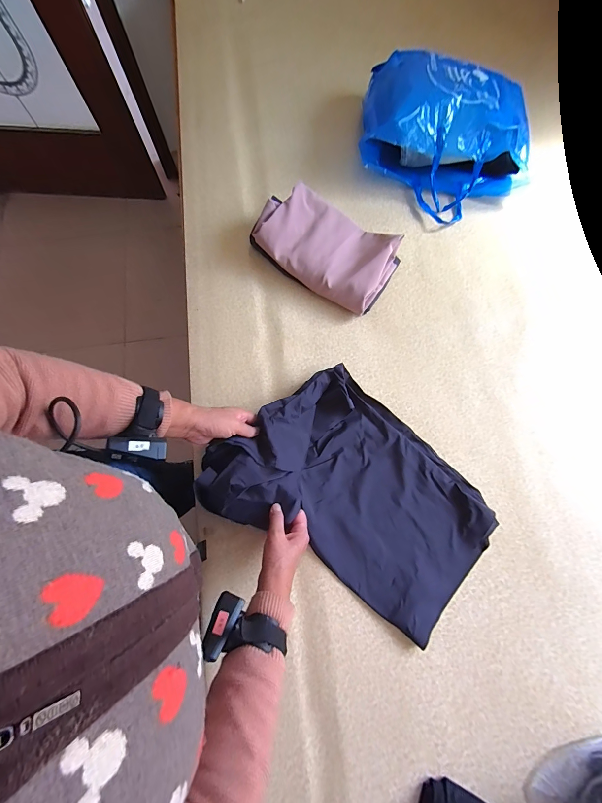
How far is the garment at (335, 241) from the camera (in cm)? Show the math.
Edge pixels: (261, 213), (389, 281)
True span ≈ 31.5 cm
Apparent span = √((389 - 261)² + (281 - 213)²) = 145 px
Focal length ≈ 320 px
Depth = focal length · true span / apparent span = 320 · 31.5 / 145 = 69.5 cm
